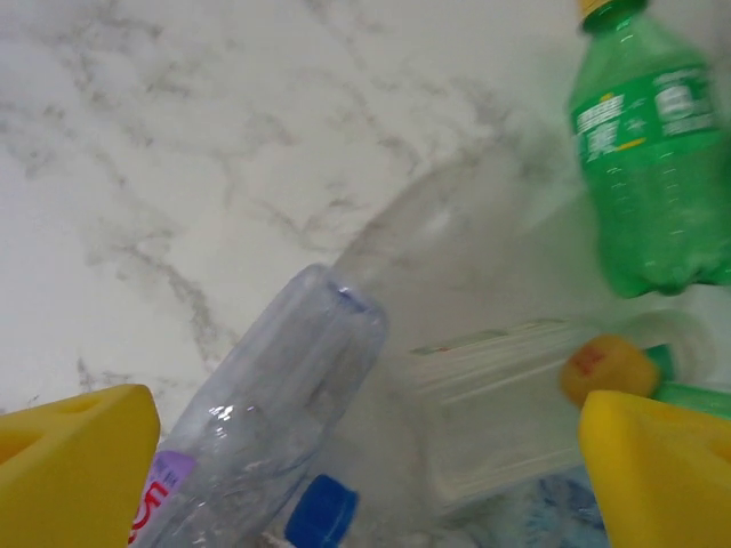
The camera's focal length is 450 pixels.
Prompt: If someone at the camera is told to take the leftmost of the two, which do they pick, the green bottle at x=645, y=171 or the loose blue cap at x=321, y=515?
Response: the loose blue cap

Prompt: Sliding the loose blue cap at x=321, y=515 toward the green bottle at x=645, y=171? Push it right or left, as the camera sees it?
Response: right

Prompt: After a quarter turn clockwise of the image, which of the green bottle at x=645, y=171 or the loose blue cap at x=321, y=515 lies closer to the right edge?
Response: the green bottle

